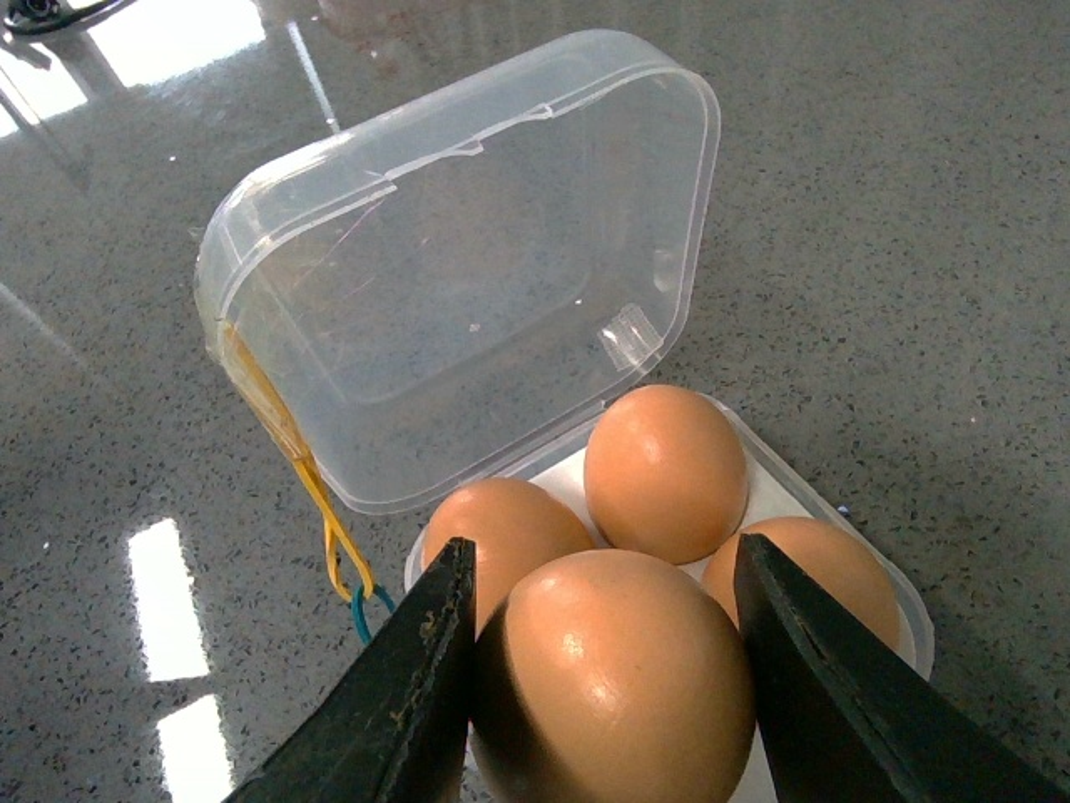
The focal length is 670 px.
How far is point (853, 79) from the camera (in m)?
0.353
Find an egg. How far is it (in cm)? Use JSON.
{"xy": [614, 693], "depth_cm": 7.8}
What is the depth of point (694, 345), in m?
0.254
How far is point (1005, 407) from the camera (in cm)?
21.5
